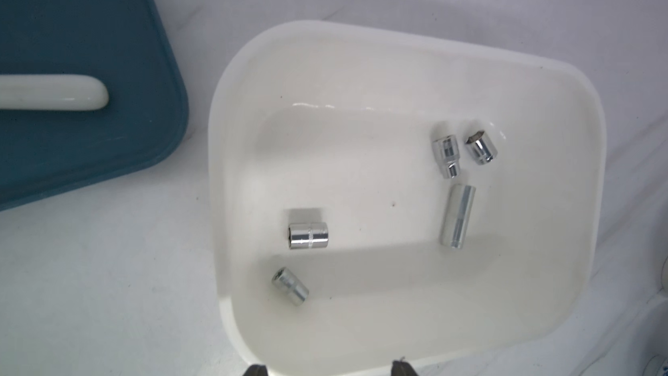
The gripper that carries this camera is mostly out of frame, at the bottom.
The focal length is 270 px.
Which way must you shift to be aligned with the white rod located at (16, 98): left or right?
Going by the photo, left.
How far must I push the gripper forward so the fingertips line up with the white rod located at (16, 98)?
Looks like 7.8 centimetres.
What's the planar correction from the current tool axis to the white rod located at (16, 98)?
It's 14.6 centimetres to the left and 7.8 centimetres up in the gripper's frame.
